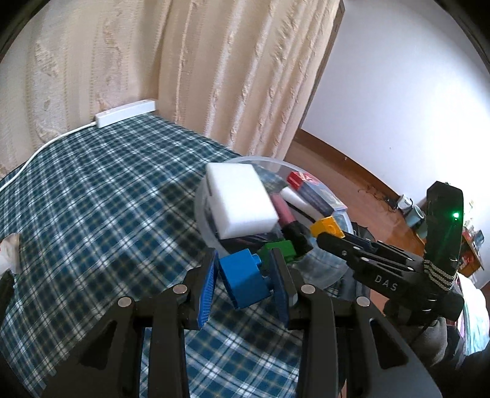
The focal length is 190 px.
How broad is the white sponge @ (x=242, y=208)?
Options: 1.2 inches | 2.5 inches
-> 2.5 inches
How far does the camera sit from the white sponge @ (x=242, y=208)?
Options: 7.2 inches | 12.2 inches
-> 7.2 inches
